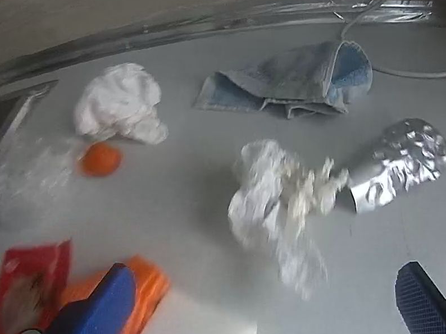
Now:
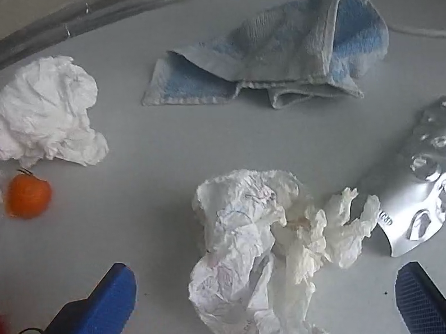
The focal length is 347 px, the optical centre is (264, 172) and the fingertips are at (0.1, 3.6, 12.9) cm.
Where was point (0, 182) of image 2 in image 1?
[77, 150]
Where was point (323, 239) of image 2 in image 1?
[312, 187]
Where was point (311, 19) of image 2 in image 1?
[319, 59]
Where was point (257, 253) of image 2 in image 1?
[271, 194]
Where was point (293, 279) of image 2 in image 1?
[292, 215]
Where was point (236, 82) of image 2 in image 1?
[264, 98]
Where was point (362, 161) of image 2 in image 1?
[344, 154]
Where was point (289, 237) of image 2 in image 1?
[291, 191]
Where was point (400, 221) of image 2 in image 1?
[362, 187]
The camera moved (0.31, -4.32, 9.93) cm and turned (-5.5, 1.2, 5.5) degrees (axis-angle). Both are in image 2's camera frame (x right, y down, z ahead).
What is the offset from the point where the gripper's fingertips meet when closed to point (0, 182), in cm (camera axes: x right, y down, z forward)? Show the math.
Same point in image 1: (77, 150)
Lens distortion: too large to triangulate
Depth by eye ≈ 20.4 cm
Right of the camera ≈ -19.7 cm
Down from the camera ≈ 0.7 cm
From the fingertips = (right, down, depth) − fingertips = (-19.7, 0.7, 20.4) − (0.1, 3.6, 12.9) = (-19.8, -2.9, 7.5) cm
Between the fingers? no
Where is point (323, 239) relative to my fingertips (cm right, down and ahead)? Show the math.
Same point in image 1: (312, 187)
Lens distortion: small
With the camera's turn undone = (312, 187) rotated by (5.5, -1.2, -5.5) degrees = (304, 149)
Parallax in y = 149 − 239 = -90 px
Pixels from centre = 149 − 172 = -23 px
Depth = (focal length × move down − pixels from centre × move ahead) / parallax = (347 × (-4.32) − (-23) × 9.93) / (-90) = (-1499.04 − (-228.39)) / (-90) = -1270.65 / (-90) = 14.1 cm
Right of the camera = (x − centre x) × depth / focal length = (323 − 264) × 14.1 / 347 = 2.4 cm
Down from the camera = (y − centre y) × depth / focal length = (239 − 172) × 14.1 / 347 = 2.7 cm
From the fingertips = (right, down, depth) − fingertips = (2.4, 2.7, 14.1) − (0.1, 3.6, 12.9) = (2.3, -0.9, 1.2) cm
Between the fingers? maybe
